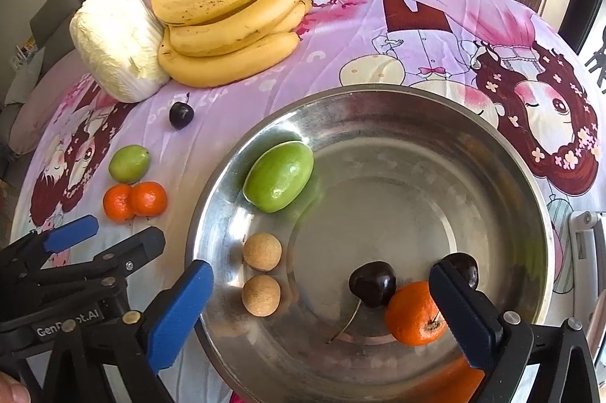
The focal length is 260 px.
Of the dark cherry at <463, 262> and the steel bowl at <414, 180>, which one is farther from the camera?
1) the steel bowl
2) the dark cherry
1) the steel bowl
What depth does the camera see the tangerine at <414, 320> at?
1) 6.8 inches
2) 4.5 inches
2) 4.5 inches
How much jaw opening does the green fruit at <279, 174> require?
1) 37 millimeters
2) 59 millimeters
1) 37 millimeters
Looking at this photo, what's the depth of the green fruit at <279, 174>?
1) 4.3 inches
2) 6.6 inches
2) 6.6 inches
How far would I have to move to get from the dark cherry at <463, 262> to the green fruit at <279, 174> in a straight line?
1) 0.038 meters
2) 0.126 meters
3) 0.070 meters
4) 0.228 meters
2) 0.126 meters
